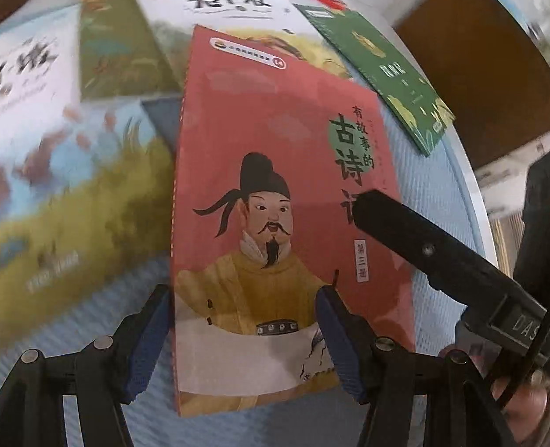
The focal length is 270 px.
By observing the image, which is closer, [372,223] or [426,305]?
[372,223]

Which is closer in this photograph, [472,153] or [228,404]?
[228,404]

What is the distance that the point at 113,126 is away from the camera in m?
0.116

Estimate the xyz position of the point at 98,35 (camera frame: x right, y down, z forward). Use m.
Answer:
(-0.113, -0.127, 0.119)

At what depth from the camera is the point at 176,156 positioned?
0.394 feet

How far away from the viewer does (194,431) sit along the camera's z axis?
97 mm

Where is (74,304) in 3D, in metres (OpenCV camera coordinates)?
(-0.085, 0.036, 0.089)

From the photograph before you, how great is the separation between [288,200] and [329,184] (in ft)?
0.112

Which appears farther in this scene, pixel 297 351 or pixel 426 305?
pixel 426 305

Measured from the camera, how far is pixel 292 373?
0.125 meters

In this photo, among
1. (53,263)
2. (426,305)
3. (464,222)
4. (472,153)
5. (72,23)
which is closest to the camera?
(53,263)

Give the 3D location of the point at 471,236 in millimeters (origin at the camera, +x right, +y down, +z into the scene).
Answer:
(237, 16, 262)

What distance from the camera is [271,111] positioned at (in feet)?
0.507

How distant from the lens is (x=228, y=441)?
0.102 m

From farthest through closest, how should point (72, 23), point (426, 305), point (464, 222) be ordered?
point (464, 222) → point (426, 305) → point (72, 23)

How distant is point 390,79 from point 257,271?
10.50 inches

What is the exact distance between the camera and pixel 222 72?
14.2cm

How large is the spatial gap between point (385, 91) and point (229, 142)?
196 millimetres

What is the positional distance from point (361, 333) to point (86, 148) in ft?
0.473

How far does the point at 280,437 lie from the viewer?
11.3 cm

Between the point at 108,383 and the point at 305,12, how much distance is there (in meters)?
0.344

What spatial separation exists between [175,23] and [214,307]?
0.192 m

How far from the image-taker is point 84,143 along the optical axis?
4.18 inches
